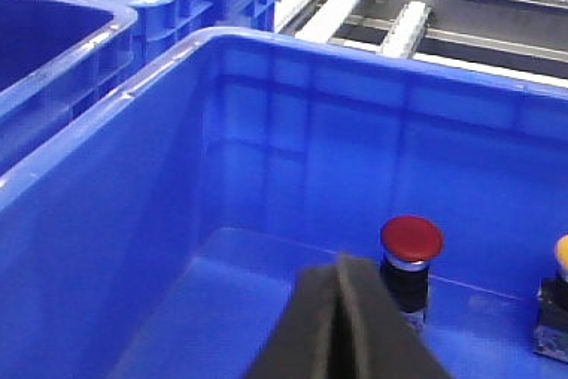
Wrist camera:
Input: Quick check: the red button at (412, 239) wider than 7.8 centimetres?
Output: No.
